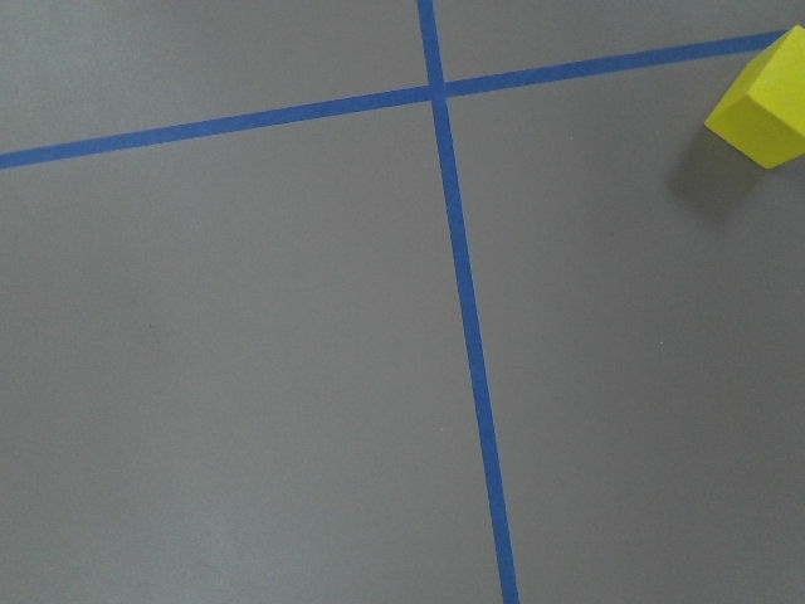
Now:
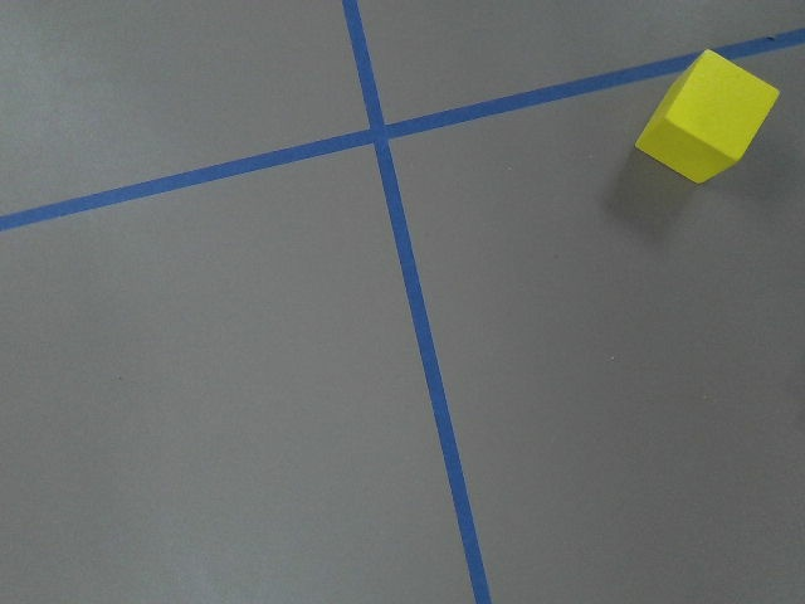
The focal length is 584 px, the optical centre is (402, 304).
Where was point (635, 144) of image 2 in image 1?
[705, 122]
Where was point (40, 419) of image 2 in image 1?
[65, 361]
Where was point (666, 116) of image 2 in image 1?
[747, 92]
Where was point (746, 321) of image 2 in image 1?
[803, 316]
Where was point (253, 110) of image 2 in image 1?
[307, 56]
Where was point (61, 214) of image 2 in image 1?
[99, 150]
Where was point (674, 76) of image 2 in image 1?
[753, 54]
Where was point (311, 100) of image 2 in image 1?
[368, 50]
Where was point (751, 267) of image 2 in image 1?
out of view
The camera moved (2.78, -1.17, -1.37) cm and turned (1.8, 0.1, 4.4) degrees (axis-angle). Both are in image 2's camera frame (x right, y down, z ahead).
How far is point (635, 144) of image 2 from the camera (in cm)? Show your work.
Match in image 1: (705, 122)
Lens distortion: small
Corrected for the turn = (705, 122) rotated by (-1.8, -0.1, -4.4) degrees = (687, 120)
Disparity in x = 687 - 635 = 52 px
Pixels from centre = 687 - 402 = 285 px
Depth = (focal length * move right - pixels from centre * move ahead) / disparity = (584 * 2.78 - 285 * (-1.37)) / 52 = (1623.52 - (-390.45)) / 52 = 2013.97 / 52 = 38.7 cm
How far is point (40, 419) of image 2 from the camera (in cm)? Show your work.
Match in image 1: (65, 361)
Lens distortion: small
Corrected for the turn = (65, 361) rotated by (-1.8, -0.1, -4.4) degrees = (68, 406)
Disparity in x = 68 - 40 = 28 px
Pixels from centre = 68 - 402 = -334 px
Depth = (focal length * move right - pixels from centre * move ahead) / disparity = (584 * 2.78 - (-334) * (-1.37)) / 28 = (1623.52 - 457.58) / 28 = 1165.94 / 28 = 41.6 cm
